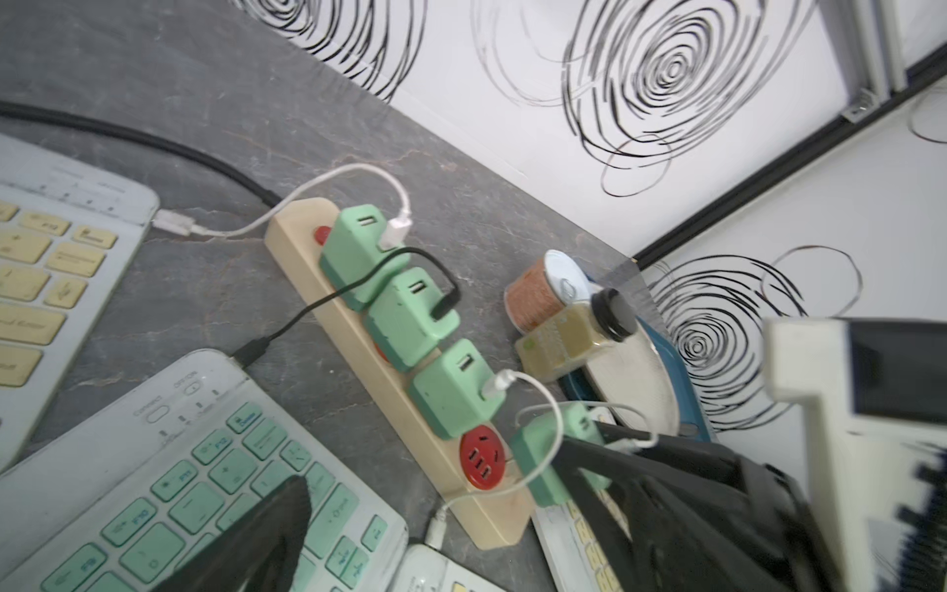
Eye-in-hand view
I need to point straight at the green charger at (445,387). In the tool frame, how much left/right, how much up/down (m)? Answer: left: 0.013 meters, down: 0.030 meters
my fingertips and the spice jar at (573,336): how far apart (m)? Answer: about 0.204 meters
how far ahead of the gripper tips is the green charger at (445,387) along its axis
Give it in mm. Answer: about 74 millimeters
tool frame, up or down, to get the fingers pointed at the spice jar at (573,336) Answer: down
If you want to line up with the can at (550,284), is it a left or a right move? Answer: right
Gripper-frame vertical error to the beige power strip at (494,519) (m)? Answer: down: 0.112 meters
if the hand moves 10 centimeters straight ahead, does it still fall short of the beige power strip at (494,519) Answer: no
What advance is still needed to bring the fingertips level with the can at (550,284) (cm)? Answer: about 22.7 centimeters
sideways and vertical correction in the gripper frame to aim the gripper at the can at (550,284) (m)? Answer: right: 0.077 meters, down: 0.044 meters
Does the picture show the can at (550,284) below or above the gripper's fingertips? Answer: above
